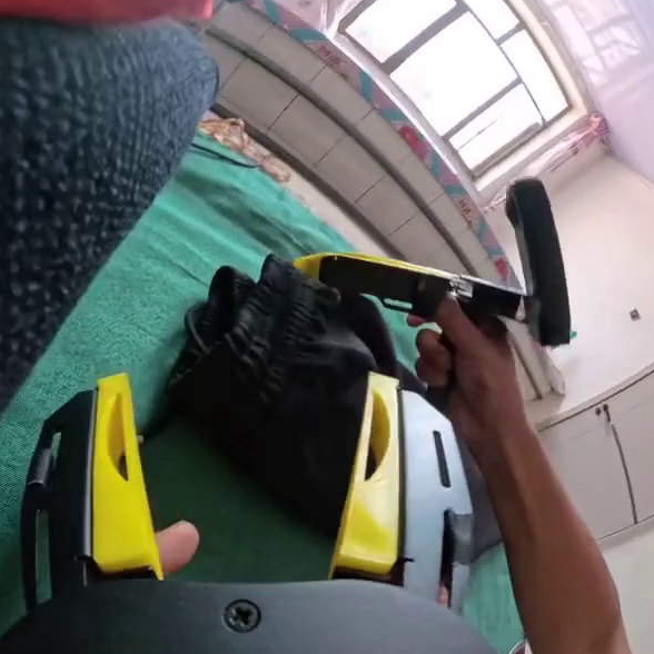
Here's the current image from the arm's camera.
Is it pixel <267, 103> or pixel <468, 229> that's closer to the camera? pixel <267, 103>
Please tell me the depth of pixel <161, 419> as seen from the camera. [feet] 0.7
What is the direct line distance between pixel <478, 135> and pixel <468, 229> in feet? 10.3
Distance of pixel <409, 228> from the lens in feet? 5.7
